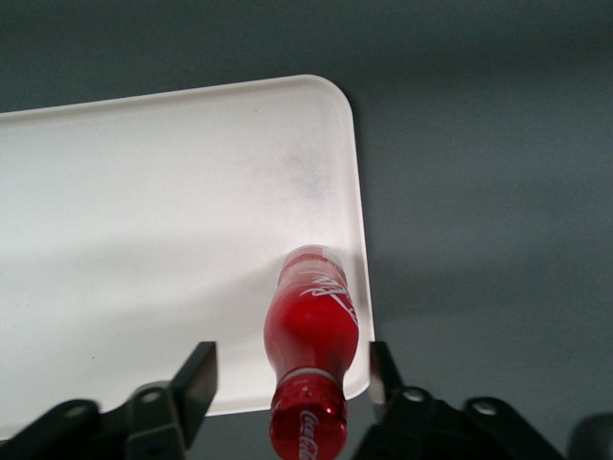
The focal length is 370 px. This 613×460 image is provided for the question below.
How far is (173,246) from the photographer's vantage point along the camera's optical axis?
11.69 inches

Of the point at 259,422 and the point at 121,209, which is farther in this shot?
the point at 259,422

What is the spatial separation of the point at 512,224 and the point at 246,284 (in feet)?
0.733

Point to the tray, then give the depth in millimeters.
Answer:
[173, 220], 293 millimeters

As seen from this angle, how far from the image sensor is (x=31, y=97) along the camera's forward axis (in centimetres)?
27.6

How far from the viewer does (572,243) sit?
304mm

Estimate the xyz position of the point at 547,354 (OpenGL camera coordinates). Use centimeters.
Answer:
(20.7, -10.9, -32.1)

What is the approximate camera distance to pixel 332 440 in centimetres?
12.9

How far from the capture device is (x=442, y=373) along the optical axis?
12.71 inches

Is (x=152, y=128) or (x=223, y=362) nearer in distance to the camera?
(x=152, y=128)

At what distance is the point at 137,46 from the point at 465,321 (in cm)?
34.0

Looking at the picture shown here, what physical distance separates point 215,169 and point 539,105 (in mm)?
256

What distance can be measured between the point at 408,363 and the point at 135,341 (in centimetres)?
23.5

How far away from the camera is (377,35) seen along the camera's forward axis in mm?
273

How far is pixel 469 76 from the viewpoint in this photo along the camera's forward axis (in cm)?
27.9

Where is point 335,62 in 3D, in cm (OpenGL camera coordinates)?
(1.8, 12.5, -27.6)

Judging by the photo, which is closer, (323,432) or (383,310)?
(323,432)

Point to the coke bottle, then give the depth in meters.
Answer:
(313, 356), 0.157 meters

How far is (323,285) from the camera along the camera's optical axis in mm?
208
